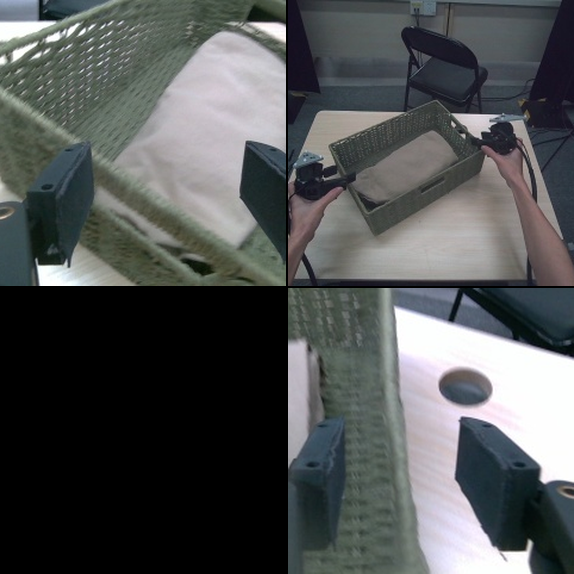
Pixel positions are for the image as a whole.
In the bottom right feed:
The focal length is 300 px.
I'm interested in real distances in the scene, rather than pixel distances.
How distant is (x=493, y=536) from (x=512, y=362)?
0.858 ft

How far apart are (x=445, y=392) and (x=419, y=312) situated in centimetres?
132.0

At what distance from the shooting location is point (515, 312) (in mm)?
802

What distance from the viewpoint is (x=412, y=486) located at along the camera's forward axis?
23.1cm

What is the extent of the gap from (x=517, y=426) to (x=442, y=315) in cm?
132.9

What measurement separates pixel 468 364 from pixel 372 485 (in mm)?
163

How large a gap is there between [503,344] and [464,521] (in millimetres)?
201

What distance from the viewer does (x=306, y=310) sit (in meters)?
0.268

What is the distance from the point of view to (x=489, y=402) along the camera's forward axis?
28.6cm

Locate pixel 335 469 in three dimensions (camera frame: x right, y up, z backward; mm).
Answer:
(-26, -11, -77)

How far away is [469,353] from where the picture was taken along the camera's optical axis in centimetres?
32.5

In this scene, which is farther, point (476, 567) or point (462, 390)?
point (462, 390)

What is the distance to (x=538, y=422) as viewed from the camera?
0.908ft

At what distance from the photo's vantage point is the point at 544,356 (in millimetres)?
328

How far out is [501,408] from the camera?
0.929 feet

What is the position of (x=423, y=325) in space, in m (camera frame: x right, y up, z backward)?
(-0.009, 0.123, -0.350)

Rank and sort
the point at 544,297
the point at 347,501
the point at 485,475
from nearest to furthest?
the point at 485,475 → the point at 347,501 → the point at 544,297

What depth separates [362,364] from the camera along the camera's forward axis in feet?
0.994

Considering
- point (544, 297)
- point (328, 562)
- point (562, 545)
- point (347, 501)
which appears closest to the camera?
point (562, 545)

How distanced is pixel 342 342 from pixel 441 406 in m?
0.127

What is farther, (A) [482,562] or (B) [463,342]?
(B) [463,342]

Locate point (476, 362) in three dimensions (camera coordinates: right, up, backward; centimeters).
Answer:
(4.5, 7.0, -31.6)
